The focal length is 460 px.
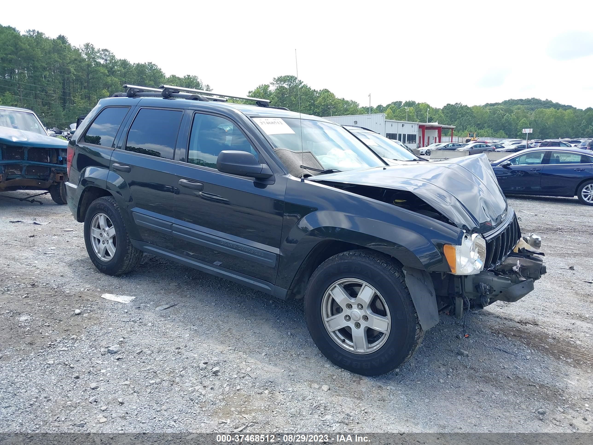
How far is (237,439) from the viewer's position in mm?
2592

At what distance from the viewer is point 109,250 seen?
16.8ft

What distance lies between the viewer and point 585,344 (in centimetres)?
395

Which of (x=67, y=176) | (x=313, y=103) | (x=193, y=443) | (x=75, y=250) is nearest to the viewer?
(x=193, y=443)

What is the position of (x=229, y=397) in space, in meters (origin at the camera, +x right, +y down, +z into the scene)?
(-0.43, 1.13, 3.00)

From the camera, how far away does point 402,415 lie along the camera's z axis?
2.88 meters

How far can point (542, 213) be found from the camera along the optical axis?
36.3ft

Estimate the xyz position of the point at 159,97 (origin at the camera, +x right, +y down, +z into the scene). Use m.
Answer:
(-1.49, -1.36, 5.05)

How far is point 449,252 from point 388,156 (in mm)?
6012

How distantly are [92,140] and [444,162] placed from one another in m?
3.89

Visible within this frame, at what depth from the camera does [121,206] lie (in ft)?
16.1

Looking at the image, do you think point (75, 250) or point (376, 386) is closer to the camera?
point (376, 386)

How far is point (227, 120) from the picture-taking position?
418 centimetres

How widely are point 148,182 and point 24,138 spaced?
6274mm

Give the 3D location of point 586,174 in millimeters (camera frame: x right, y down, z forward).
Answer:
(7893, -1319, 12602)

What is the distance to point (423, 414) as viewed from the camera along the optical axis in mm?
2908

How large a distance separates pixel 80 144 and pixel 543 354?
5.21 metres

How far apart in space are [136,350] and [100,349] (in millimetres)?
273

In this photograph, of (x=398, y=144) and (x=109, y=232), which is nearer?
(x=109, y=232)

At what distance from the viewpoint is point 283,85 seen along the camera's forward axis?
6773 mm

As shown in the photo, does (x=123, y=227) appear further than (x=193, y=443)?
Yes

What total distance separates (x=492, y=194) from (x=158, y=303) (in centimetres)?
331

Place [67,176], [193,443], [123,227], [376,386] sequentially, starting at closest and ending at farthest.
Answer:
1. [193,443]
2. [376,386]
3. [123,227]
4. [67,176]
